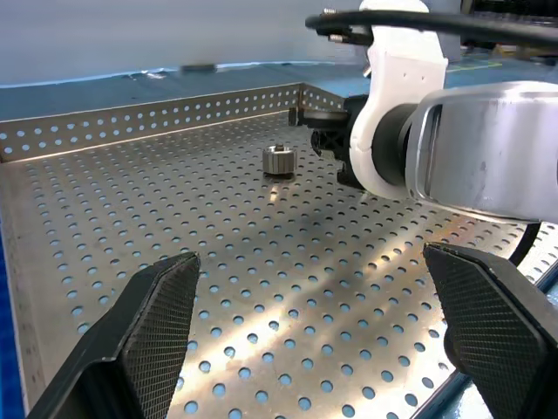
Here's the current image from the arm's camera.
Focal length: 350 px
How far is pixel 165,331 from me, looking through this camera (inches)? No need to be exact. -> 3
Depth to the roller @ 279,159, please. Report lengths in inches. No need to be exact. -> 14
Pixel 521,106 or pixel 155,286, farther from camera? -> pixel 521,106
Pick the farther one: pixel 231,247 or pixel 275,181. -> pixel 275,181
the depth at pixel 79,185 (inches)? No need to be exact. -> 13
Any idea how far pixel 79,185 is from the roller @ 279,159 (inches)? No need to be exact. -> 8
